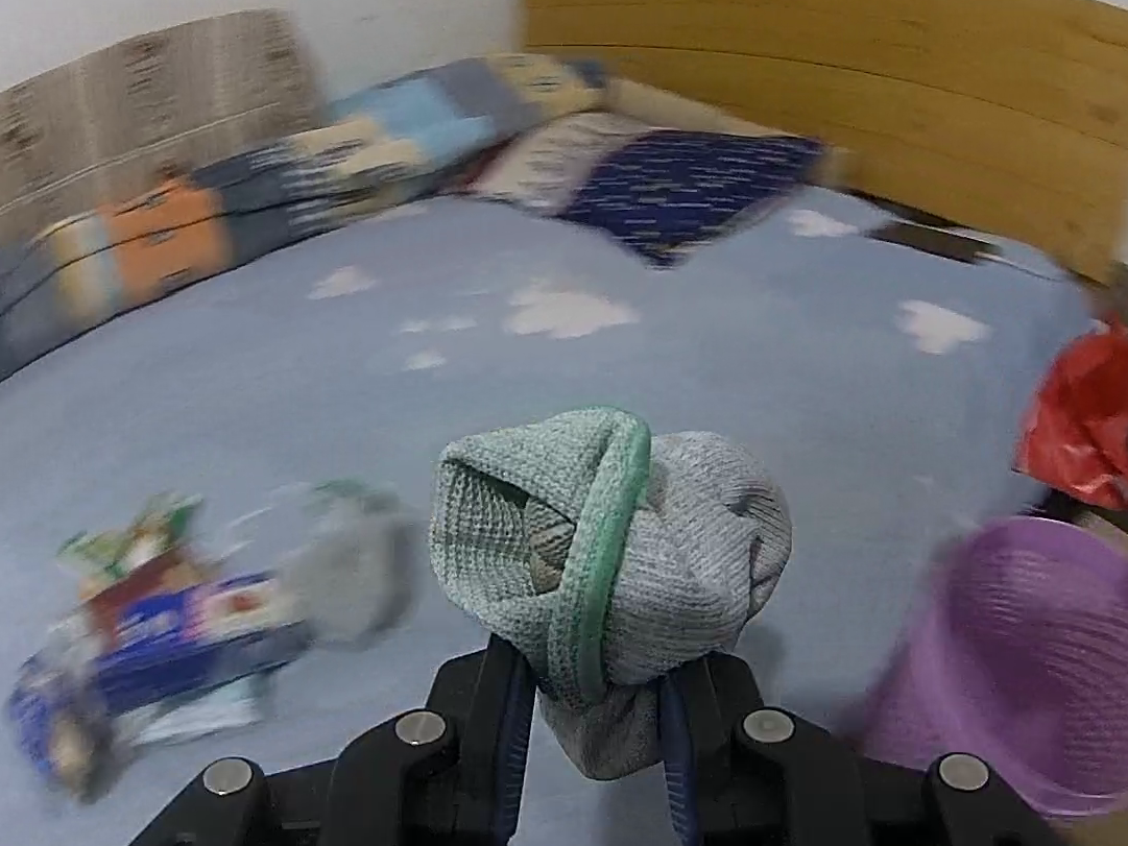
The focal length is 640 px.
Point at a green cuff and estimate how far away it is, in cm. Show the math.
Location: (607, 535)
Edge pixels: (574, 681), (628, 413)
Span in the image = √((628 - 574)² + (681 - 413)²) = 273 px
True span ≈ 4.2 cm
Distance from the camera = focal length · true span / span in the image = 640 · 4.2 / 273 = 9.8 cm
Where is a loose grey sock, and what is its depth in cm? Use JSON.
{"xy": [345, 577], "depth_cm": 35.3}
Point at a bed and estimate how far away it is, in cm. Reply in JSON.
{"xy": [701, 388], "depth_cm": 51.5}
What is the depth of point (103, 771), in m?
0.241
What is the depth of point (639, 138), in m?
0.905
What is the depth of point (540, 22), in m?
1.275
